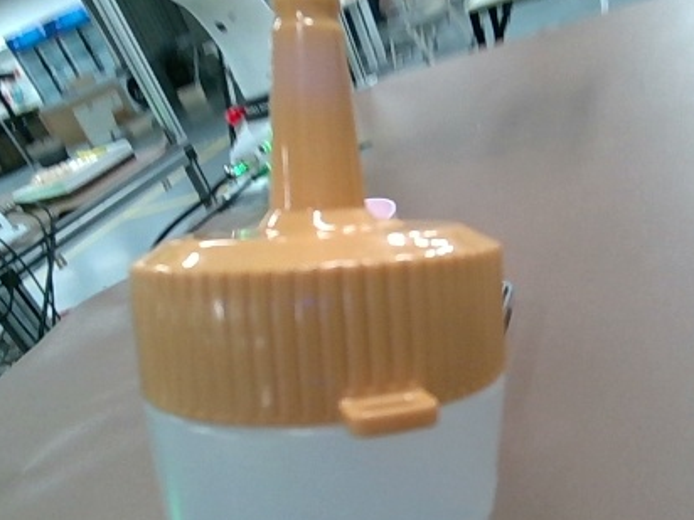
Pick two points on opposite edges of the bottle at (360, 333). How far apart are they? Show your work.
Actual span ~ 5.0 cm
Edge pixels: (137, 333), (506, 333)
Span in pixels = 506 - 137 = 369 px
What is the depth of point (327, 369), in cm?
7.5
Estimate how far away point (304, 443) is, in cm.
7.7
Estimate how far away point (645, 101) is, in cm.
85.8
